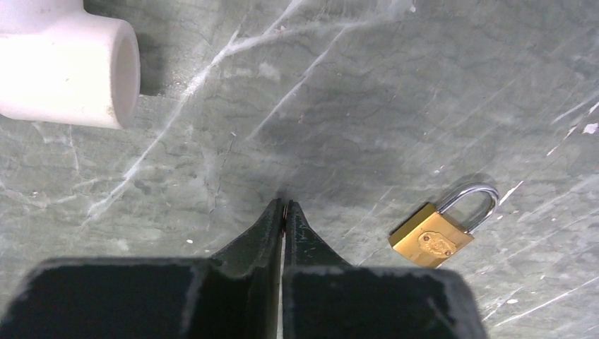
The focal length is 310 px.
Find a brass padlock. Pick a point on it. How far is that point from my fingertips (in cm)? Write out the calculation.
Where the fingertips would meet: at (286, 207), depth ≈ 14.9 cm
Brass padlock: at (427, 239), depth ≈ 16.1 cm
Forward = object depth − fingertip depth = 16.1 − 14.9 = 1.2 cm
Right of the fingertips ≈ 7.4 cm
Down from the fingertips ≈ 1.9 cm
Straight-line distance = √(forward² + right² + down²) = √(1.2² + 7.4² + 1.9²) = 7.7 cm
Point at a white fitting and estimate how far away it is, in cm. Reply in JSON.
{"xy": [69, 51], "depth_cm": 7.8}
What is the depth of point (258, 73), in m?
0.118
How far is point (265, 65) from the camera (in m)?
0.116
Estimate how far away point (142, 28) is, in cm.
10.5
